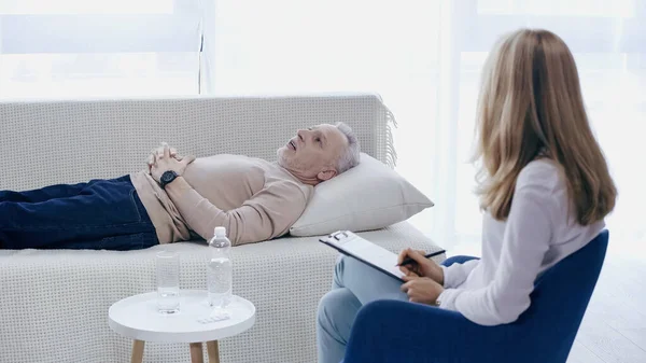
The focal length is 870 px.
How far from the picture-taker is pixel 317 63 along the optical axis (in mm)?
4090

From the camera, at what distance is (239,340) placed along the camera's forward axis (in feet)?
8.15

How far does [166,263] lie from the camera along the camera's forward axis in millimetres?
2107

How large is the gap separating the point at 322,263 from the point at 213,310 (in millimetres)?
536

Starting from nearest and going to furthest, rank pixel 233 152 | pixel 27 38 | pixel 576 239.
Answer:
pixel 576 239, pixel 233 152, pixel 27 38

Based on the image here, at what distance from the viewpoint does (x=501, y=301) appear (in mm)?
1518

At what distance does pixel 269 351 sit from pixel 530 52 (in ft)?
4.29

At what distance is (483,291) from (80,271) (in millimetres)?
1269

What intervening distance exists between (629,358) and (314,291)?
1.10 meters

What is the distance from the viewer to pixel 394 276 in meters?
1.82

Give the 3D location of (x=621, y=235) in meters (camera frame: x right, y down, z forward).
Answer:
(1.57, 0.28, 4.55)

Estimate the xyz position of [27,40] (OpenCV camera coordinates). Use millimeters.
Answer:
(-1288, -615, 3777)

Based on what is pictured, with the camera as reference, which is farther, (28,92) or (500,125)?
(28,92)

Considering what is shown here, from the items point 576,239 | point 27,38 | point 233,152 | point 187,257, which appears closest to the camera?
point 576,239

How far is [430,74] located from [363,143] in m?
1.21

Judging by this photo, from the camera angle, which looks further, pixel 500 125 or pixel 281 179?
pixel 281 179

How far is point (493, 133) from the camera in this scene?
1587 mm

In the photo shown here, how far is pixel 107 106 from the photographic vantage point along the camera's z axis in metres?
3.00

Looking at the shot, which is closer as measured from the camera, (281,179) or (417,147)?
(281,179)

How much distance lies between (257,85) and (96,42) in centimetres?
75

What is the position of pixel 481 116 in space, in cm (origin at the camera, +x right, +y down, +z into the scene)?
(30, -12, 161)

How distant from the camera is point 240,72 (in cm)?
402

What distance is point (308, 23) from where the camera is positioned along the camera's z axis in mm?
4047
